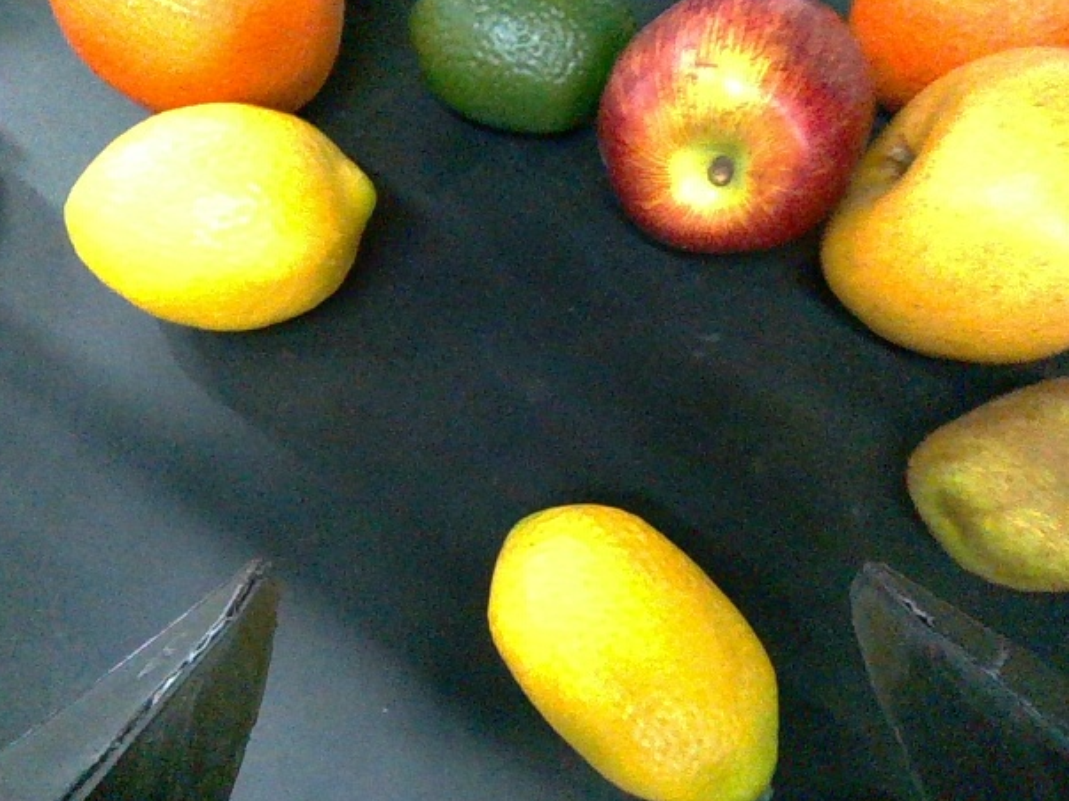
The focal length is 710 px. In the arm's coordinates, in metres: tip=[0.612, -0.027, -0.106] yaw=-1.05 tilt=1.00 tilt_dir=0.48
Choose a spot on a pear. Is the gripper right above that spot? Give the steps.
Pear: at (998, 484)
Spot straight below the gripper: (510, 666)
Gap right in the image ≈ 0.124 m
Gap up in the image ≈ 0.046 m
Image right, in the arm's axes = (cos(yaw), sin(yaw)) = (cos(-1.05), sin(-1.05)) = (0.498, -0.867)
Image up, in the arm's axes = (-sin(yaw), cos(yaw)) = (0.867, 0.498)
Move = gap right * image right + gap up * image up = 0.124 * (0.498, -0.867) + 0.046 * (0.867, 0.498) = (0.102, -0.085) m
Target = tip + move = (0.612, -0.027) + (0.102, -0.085) = (0.714, -0.112) m
Distance to move = sqrt(0.102^2 + (-0.085)^2) = 0.133 m
Lined up (within 0.02 m)? 0.133 >= 0.02, so no
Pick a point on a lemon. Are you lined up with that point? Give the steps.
Lemon: at (635, 653)
Spot straight below the gripper: (510, 666)
Gap right in the image ≈ 0.027 m
Gap up in the image ≈ 0.002 m
Image right, in the arm's axes = (cos(yaw), sin(yaw)) = (cos(-1.05), sin(-1.05)) = (0.498, -0.867)
Image up, in the arm's axes = (-sin(yaw), cos(yaw)) = (0.867, 0.498)
Move = gap right * image right + gap up * image up = 0.027 * (0.498, -0.867) + 0.002 * (0.867, 0.498) = (0.015, -0.022) m
Target = tip + move = (0.612, -0.027) + (0.015, -0.022) = (0.627, -0.049) m
Distance to move = sqrt(0.015^2 + (-0.022)^2) = 0.027 m
Lined up (within 0.02 m)? 0.027 >= 0.02, so no
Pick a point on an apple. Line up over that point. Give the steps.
Apple: at (733, 117)
Spot straight below the gripper: (510, 666)
Gap right in the image ≈ 0.056 m
Gap up in the image ≈ 0.140 m
Image right, in the arm's axes = (cos(yaw), sin(yaw)) = (cos(-1.05), sin(-1.05)) = (0.498, -0.867)
Image up, in the arm's axes = (-sin(yaw), cos(yaw)) = (0.867, 0.498)
Move = gap right * image right + gap up * image up = 0.056 * (0.498, -0.867) + 0.140 * (0.867, 0.498) = (0.149, 0.021) m
Target = tip + move = (0.612, -0.027) + (0.149, 0.021) = (0.761, -0.006) m
Distance to move = sqrt(0.149^2 + 0.021^2) = 0.150 m
Lined up before moving (within 0.02 m)? 0.150 >= 0.02, so no
